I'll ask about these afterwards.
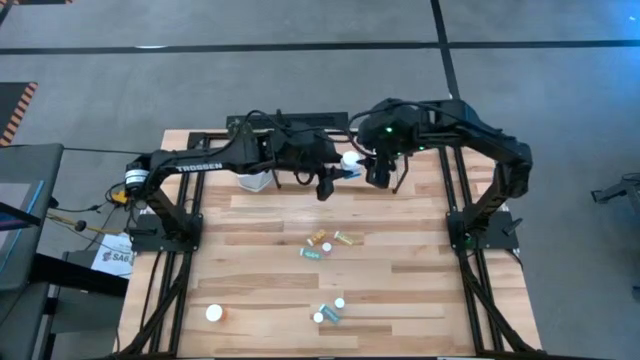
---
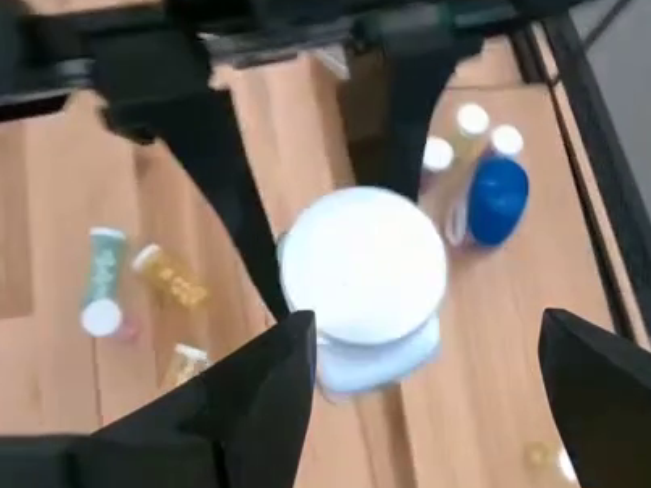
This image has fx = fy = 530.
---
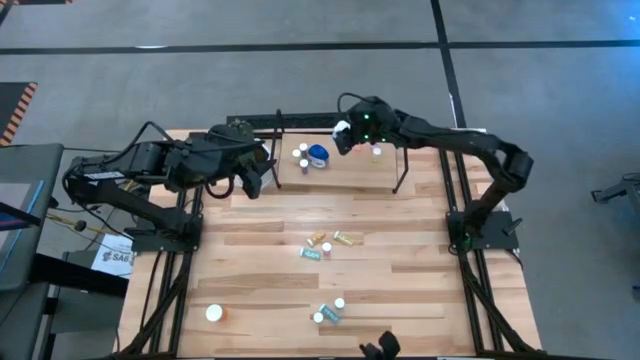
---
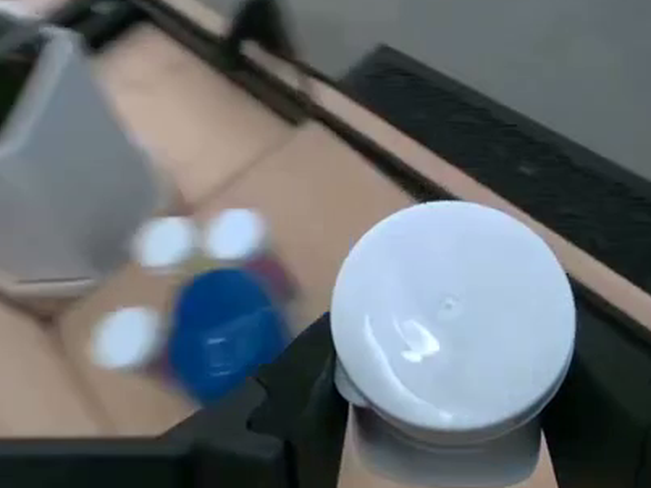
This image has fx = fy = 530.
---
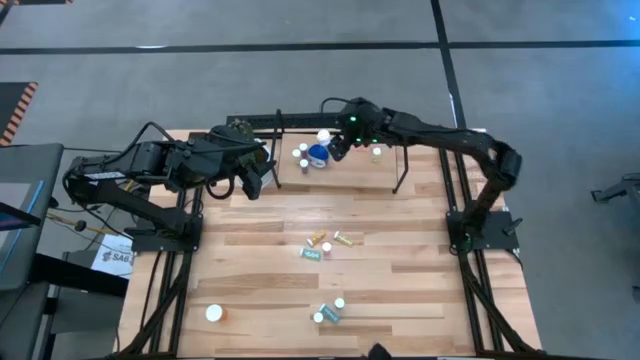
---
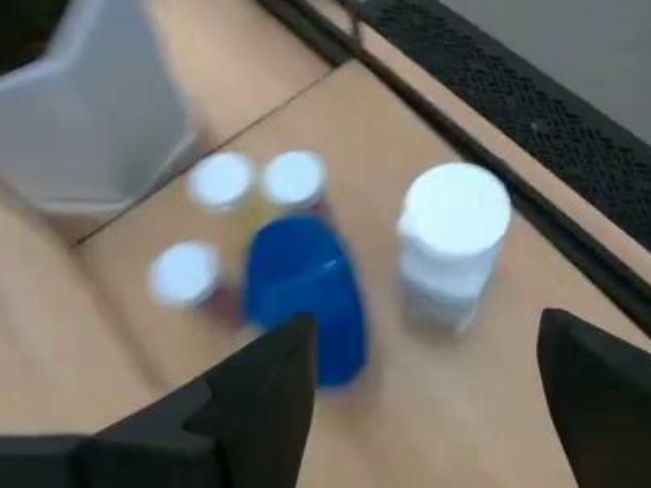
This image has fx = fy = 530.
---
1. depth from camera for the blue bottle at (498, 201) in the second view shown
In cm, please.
35.9 cm
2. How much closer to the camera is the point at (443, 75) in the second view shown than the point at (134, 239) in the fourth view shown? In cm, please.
21.5 cm
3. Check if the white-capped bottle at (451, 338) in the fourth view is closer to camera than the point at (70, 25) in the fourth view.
yep
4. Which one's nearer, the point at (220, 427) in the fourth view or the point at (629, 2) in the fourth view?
the point at (220, 427) in the fourth view
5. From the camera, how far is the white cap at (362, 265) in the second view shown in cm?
12.3 cm
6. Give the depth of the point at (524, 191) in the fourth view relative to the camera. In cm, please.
63.7 cm
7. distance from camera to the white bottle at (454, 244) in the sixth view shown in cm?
18.2 cm
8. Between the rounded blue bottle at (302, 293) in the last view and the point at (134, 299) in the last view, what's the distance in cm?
14.9 cm
